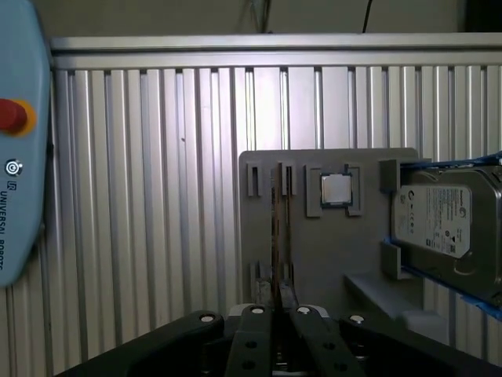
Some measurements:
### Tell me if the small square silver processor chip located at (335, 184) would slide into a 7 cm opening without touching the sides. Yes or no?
yes

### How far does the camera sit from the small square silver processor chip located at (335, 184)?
33.7 cm

